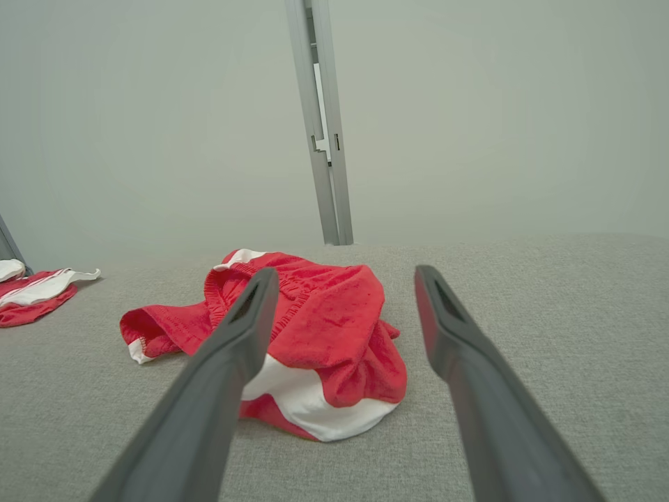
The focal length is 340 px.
- Report the depth value at the surface at 626,22. Round it. Say it as you would aloud.
- fifty-eight centimetres
- depth of the surface at 112,211
Round it. Say it as you would aloud.
- ninety-four centimetres
- Now find how far the surface at 626,22 is from the surface at 6,201. Round it. Say it as you would aloud.
- one hundred fifty-seven centimetres
